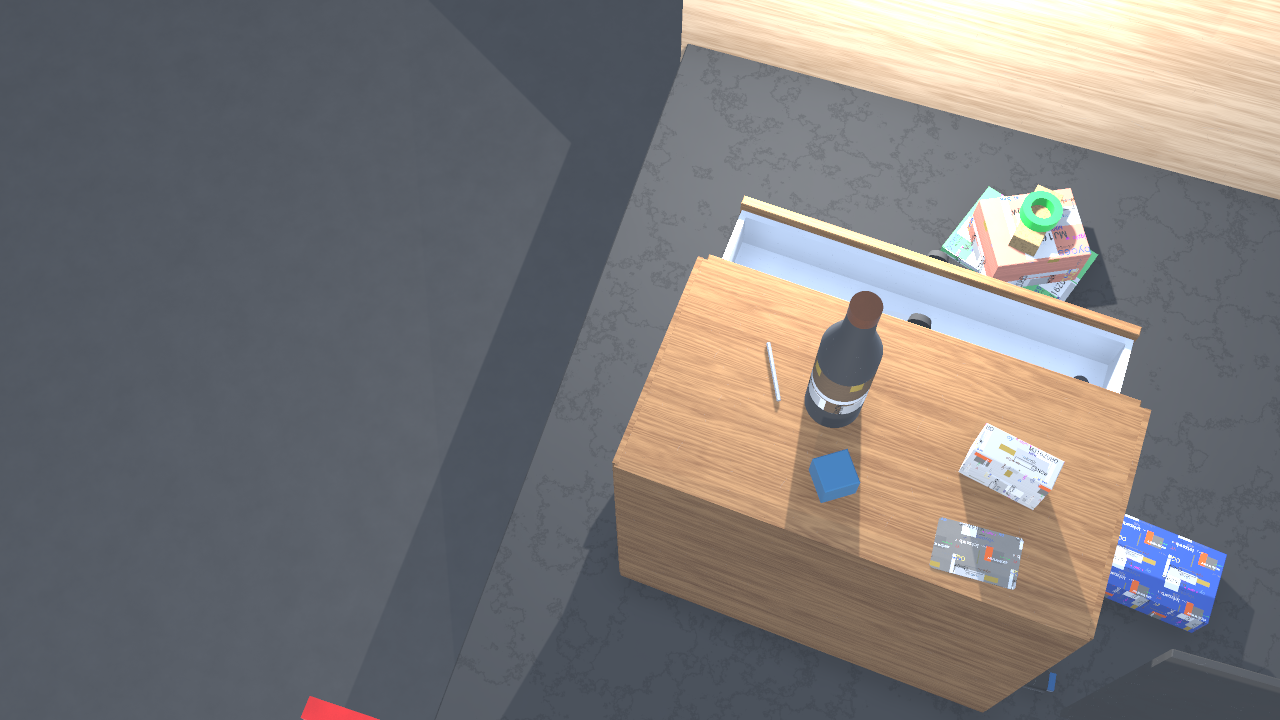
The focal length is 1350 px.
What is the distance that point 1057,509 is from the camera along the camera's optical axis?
1.362m

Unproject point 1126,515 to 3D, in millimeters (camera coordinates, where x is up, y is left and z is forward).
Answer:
(-204, -638, 1765)

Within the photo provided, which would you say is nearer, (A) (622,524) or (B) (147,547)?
(A) (622,524)

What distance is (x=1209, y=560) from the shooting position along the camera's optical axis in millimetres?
1741

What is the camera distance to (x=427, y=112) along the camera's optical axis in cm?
288.7

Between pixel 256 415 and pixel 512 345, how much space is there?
51.4 cm

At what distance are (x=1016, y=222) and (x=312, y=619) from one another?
142.4 centimetres

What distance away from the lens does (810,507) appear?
1364 mm

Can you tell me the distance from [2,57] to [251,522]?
1248mm

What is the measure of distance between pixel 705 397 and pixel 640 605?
469 millimetres

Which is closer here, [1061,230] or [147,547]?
[1061,230]

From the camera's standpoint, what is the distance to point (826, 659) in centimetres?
174.9

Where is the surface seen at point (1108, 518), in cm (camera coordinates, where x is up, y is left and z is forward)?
(-16.0, -47.3, 135.9)

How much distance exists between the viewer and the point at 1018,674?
1.505 metres

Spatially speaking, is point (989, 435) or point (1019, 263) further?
point (1019, 263)

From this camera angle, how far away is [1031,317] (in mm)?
1582

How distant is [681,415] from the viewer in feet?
4.606

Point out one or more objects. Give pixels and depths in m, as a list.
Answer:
- bottle [846, 364]: 1.260 m
